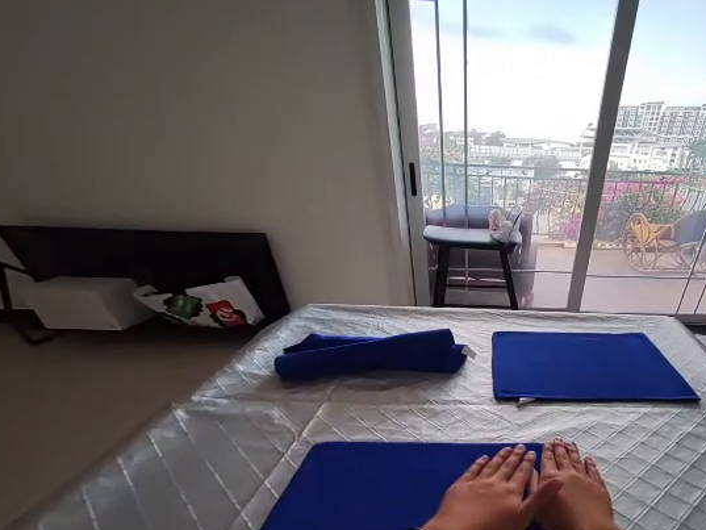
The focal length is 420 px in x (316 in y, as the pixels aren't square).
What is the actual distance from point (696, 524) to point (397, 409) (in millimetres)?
431

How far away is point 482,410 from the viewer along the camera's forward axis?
0.57 m

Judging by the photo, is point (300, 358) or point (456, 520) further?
point (300, 358)

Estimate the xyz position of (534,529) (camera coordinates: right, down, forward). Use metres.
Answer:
(0.156, 0.333, 0.326)

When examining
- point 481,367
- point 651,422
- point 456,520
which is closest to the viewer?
point 456,520

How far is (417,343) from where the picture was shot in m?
0.73

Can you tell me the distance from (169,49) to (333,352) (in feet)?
6.98

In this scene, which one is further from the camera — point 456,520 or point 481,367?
point 481,367

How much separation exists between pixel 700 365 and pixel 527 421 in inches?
16.06

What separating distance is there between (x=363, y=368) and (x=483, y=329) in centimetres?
27.6

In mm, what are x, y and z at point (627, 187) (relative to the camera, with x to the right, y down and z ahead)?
(3162, -1335, 4712)

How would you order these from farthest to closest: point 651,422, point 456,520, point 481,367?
point 481,367
point 651,422
point 456,520

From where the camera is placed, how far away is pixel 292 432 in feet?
1.99

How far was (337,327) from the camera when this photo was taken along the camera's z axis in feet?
3.22

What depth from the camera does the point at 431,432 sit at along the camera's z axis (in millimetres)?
544

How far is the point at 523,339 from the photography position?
79.4cm

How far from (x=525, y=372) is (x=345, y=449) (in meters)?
0.33

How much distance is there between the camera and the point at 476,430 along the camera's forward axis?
0.53m

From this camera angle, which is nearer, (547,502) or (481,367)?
(547,502)

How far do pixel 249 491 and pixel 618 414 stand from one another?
1.631ft

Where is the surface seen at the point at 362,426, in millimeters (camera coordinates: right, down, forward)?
(2, 294, 589)

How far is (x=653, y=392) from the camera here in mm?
549

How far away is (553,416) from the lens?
52.5 centimetres
